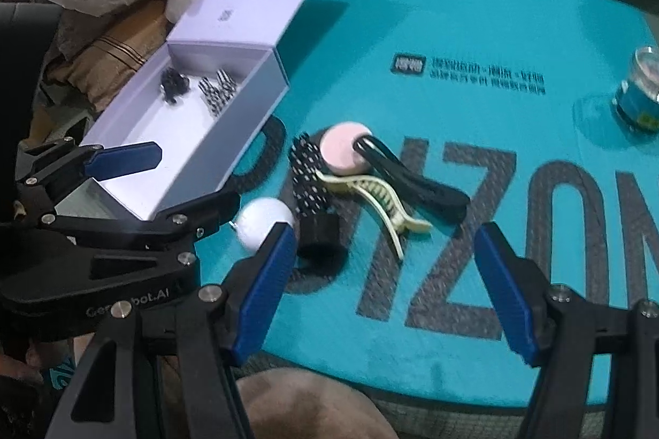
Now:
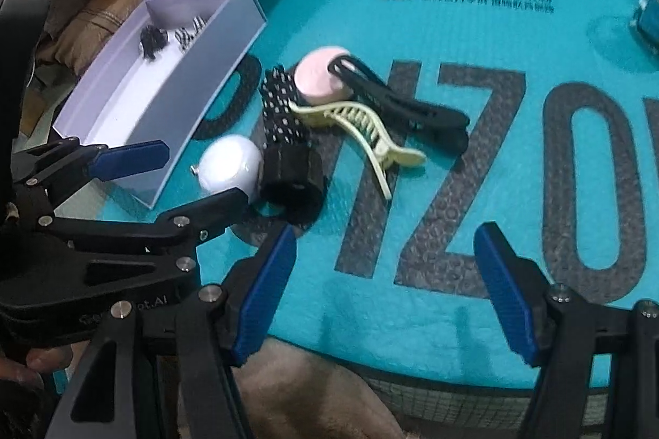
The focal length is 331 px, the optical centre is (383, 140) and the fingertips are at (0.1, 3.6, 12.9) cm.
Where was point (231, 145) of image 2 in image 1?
[268, 207]
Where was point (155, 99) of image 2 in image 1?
[192, 156]
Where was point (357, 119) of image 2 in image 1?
[375, 191]
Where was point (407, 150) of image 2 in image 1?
[417, 220]
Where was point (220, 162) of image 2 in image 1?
[258, 222]
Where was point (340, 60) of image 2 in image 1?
[362, 139]
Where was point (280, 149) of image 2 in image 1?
[315, 218]
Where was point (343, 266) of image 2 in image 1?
[363, 311]
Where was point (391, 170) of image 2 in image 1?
[403, 235]
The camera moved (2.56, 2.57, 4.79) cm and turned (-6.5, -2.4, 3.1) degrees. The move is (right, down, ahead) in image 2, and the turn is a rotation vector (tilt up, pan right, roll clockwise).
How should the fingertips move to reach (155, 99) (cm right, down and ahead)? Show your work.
Match in image 1: (192, 156)
Lens distortion: too large to triangulate
Estimated depth: about 21.8 cm
Right of the camera: about -18.4 cm
Down from the camera: about -3.3 cm
Offset = (right, down, depth) - fingertips = (-18.4, -3.3, 21.8) - (0.1, 3.6, 12.9) = (-18.5, -6.9, 8.9) cm
Between the fingers? no
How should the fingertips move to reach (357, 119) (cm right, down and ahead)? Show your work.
Match in image 1: (375, 191)
Lens distortion: small
With the camera's turn undone = (375, 191) rotated by (6.5, 2.4, -3.1) degrees = (391, 153)
Parallax in x = 391 - 357 = 34 px
Pixels from centre = 391 - 383 = 8 px
Depth = (focal length * move right - pixels from centre * move ahead) / parallax = (331 * 2.56 - 8 * 4.79) / 34 = (847.36 - 38.32) / 34 = 809.04 / 34 = 23.8 cm
Right of the camera = (x - centre x) * depth / focal length = (357 - 383) * 23.8 / 331 = -1.9 cm
Down from the camera = (y - centre y) * depth / focal length = (119 - 140) * 23.8 / 331 = -1.5 cm
Offset = (right, down, depth) - fingertips = (-1.9, -1.5, 23.8) - (0.1, 3.6, 12.9) = (-2.0, -5.1, 10.9) cm
Between the fingers? no
